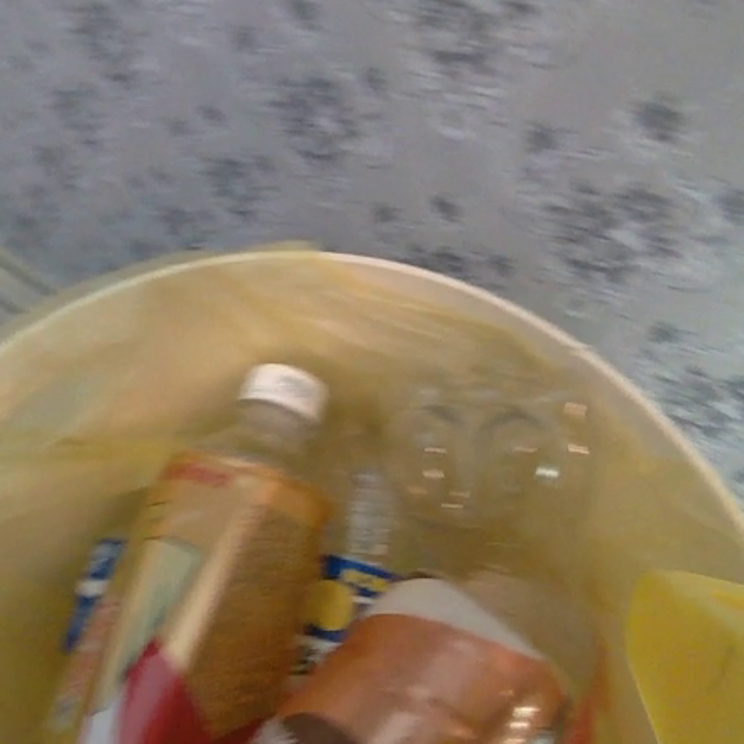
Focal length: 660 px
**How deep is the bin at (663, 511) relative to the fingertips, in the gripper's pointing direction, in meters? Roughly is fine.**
approximately 0.08 m

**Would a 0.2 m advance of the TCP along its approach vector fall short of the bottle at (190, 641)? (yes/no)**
no

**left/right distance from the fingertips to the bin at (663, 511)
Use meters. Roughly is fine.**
right: 0.10 m

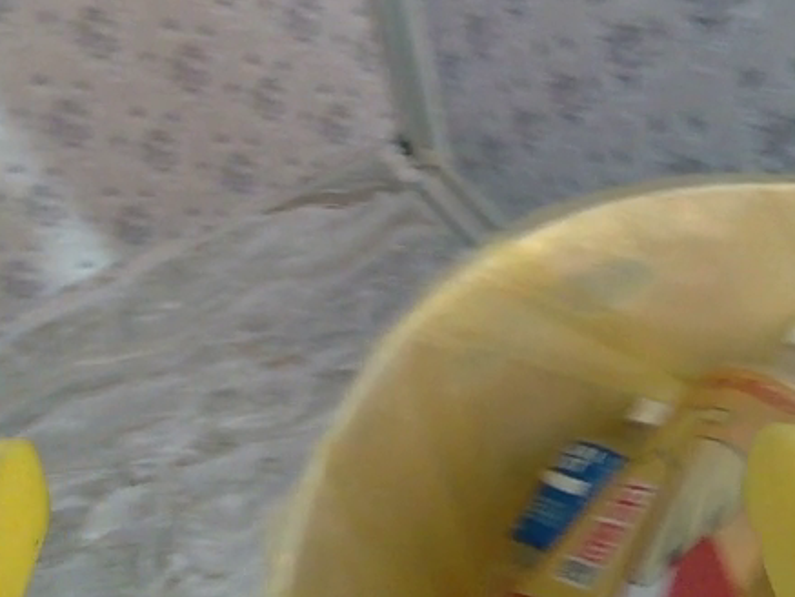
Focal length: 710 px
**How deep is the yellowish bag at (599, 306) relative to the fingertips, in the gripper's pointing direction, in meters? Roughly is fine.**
approximately 0.15 m

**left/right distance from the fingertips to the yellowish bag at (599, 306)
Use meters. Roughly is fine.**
right: 0.08 m

